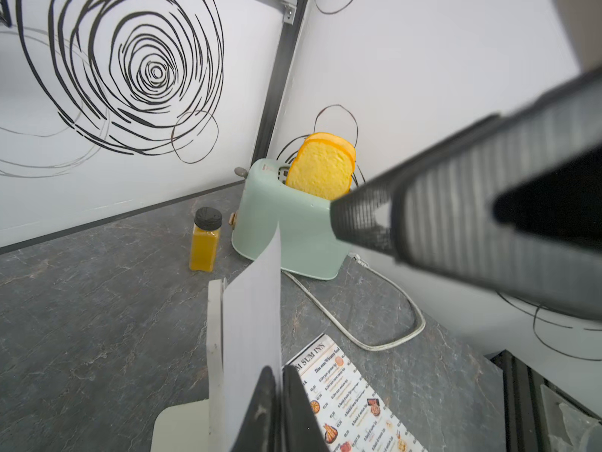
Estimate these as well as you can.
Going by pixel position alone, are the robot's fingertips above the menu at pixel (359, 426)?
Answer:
yes
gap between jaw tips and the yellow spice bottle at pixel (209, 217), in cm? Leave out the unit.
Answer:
33.2
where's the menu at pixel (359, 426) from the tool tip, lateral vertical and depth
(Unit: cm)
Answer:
right 11.0, down 28.7, forward 12.8
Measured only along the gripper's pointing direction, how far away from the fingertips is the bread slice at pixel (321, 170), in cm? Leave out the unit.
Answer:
35.6
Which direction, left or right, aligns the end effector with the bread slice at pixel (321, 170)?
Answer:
right
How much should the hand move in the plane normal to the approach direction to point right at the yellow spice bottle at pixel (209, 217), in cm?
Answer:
left 10.9, down 7.9
